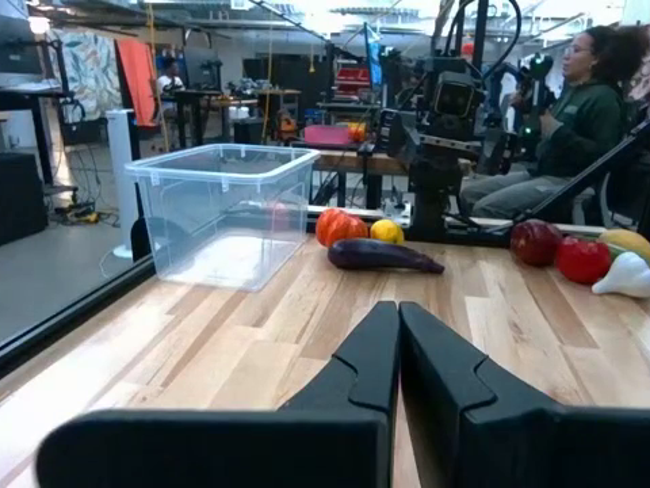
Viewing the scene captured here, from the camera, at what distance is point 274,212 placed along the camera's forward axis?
0.550 meters

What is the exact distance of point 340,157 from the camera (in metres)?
1.789

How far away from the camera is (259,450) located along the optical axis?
1.42 inches

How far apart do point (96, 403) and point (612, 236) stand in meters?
0.684

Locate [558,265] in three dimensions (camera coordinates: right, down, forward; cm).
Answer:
(34.2, 3.1, 61.3)

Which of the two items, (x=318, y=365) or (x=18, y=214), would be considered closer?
(x=318, y=365)

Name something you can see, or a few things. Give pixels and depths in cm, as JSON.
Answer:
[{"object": "person", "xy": [589, 102], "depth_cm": 188.9}, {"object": "eggplant", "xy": [386, 254], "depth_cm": 61.5}]

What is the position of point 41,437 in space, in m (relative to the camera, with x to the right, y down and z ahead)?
(-0.205, 0.140, 0.332)

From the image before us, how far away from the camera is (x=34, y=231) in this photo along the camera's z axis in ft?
11.176

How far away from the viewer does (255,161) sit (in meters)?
0.742

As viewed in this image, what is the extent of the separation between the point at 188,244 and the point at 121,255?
277.1 centimetres

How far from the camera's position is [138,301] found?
53.2 cm

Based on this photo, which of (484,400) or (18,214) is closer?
(484,400)

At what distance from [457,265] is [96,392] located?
1.588 feet

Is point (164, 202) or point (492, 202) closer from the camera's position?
point (164, 202)

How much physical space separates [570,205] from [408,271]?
33.7 centimetres

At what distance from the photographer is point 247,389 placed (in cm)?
38.0

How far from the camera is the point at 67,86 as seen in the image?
3923mm
